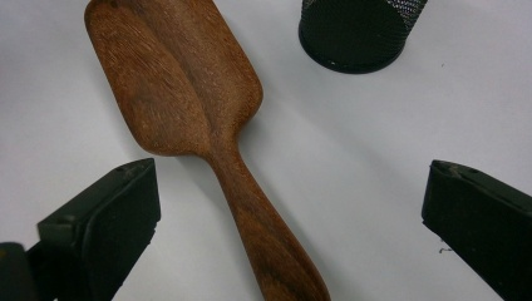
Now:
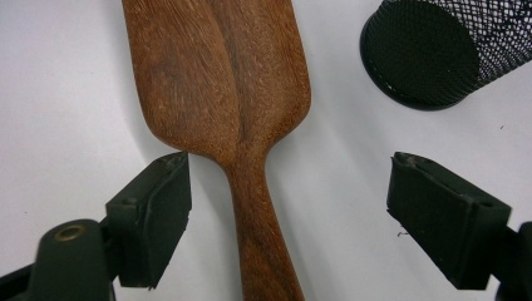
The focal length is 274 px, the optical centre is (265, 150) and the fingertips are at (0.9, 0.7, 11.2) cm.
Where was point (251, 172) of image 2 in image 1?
[227, 154]
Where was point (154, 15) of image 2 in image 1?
[124, 63]
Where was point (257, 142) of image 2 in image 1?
[225, 129]
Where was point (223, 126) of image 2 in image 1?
[194, 124]
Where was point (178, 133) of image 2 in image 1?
[162, 141]
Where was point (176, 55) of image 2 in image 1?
[146, 85]
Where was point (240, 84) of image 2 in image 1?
[199, 91]
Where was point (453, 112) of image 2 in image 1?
[395, 65]
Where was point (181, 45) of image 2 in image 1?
[148, 77]
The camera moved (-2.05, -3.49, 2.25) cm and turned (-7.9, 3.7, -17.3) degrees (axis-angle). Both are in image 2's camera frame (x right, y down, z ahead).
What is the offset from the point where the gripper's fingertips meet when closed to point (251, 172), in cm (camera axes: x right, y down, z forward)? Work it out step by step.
Same point in image 1: (227, 154)
Lens distortion: small
Corrected for the turn = (227, 154) rotated by (7.9, -3.7, 17.3) degrees = (215, 102)
Disparity in y = 102 - 172 = -70 px
Pixels from centre = 102 - 150 = -48 px
Depth = (focal length · move down - pixels from centre · move ahead) / disparity = (274 · (-3.49) - (-48) · 2.25) / (-70) = (-956.26 - (-108)) / (-70) = -848.26 / (-70) = 12.1 cm
Right of the camera = (x - centre x) · depth / focal length = (251 - 265) · 12.1 / 274 = -0.6 cm
Down from the camera = (y - centre y) · depth / focal length = (172 - 150) · 12.1 / 274 = 1.0 cm
From the fingertips = (right, down, depth) - fingertips = (-0.6, 1.0, 12.1) - (0.9, 0.7, 11.2) = (-1.5, 0.3, 0.9) cm
Is that point where the fingertips would close? maybe
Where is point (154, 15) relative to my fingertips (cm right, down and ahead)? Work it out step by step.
Same point in image 1: (124, 63)
Lens distortion: small
Corrected for the turn = (124, 63) rotated by (7.9, -3.7, 17.3) degrees = (133, -30)
Disparity in y = -30 - 15 = -45 px
Pixels from centre = -30 - 150 = -180 px
Depth = (focal length · move down - pixels from centre · move ahead) / disparity = (274 · (-3.49) - (-180) · 2.25) / (-45) = (-956.26 - (-405)) / (-45) = -551.26 / (-45) = 12.3 cm
Right of the camera = (x - centre x) · depth / focal length = (154 - 265) · 12.3 / 274 = -5.0 cm
Down from the camera = (y - centre y) · depth / focal length = (15 - 150) · 12.3 / 274 = -6.1 cm
From the fingertips = (right, down, depth) - fingertips = (-5.0, -6.1, 12.3) - (0.9, 0.7, 11.2) = (-5.9, -6.8, 1.1) cm
Is that point where the fingertips would close? no
